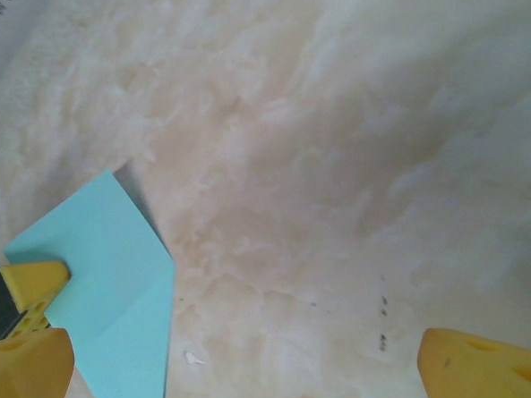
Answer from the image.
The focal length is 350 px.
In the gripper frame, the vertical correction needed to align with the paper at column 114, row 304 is 9 centimetres down.
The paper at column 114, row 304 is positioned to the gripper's left.
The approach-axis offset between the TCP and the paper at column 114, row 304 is 12 centimetres.
